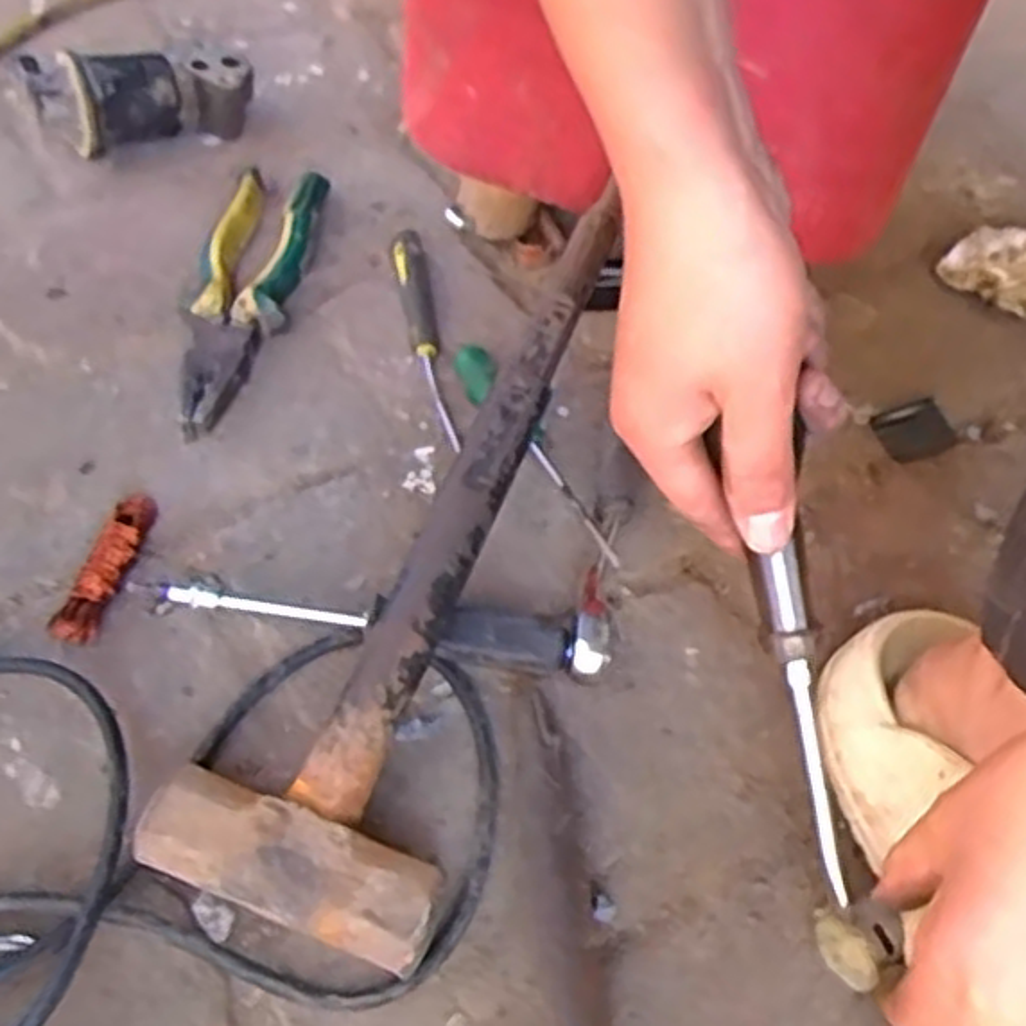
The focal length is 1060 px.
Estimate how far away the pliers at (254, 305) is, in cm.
54.7
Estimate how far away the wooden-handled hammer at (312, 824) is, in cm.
41.7
